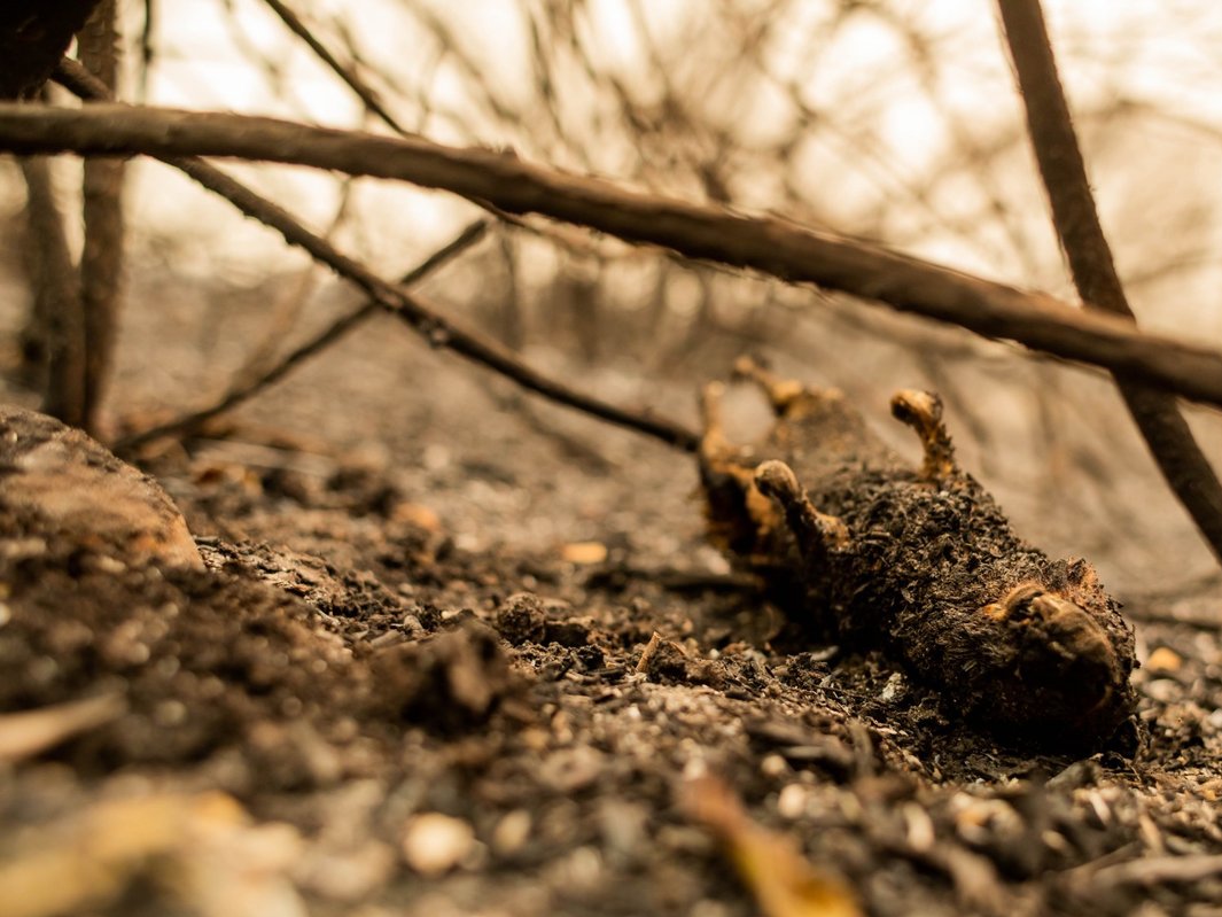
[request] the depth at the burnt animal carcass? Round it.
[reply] 25 centimeters
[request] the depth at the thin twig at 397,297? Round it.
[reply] 29 centimeters
